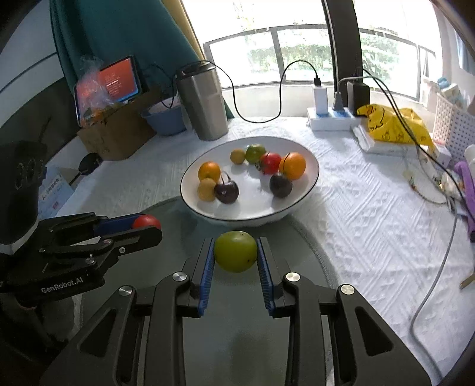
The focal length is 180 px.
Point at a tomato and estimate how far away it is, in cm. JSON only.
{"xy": [145, 221], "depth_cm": 15.3}
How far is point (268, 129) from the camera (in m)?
0.364
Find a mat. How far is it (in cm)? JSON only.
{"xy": [309, 252], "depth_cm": 15.8}
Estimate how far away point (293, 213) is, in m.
0.199
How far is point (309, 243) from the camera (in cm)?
16.5
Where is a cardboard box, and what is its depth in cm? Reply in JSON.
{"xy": [119, 133], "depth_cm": 39.4}
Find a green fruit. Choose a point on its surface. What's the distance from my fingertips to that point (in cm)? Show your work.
Where the fingertips would meet: at (236, 244), depth ≈ 12.9 cm
Green fruit: at (235, 251), depth ≈ 10.7 cm
Ahead = object depth - fingertip depth = 10.7 - 12.9 = -2.2 cm
Right of the fingertips ≈ -0.1 cm
Down from the fingertips ≈ -0.2 cm
Straight-line distance = √(ahead² + right² + down²) = √((-2.2)² + (-0.1)² + (-0.2)²) = 2.2 cm
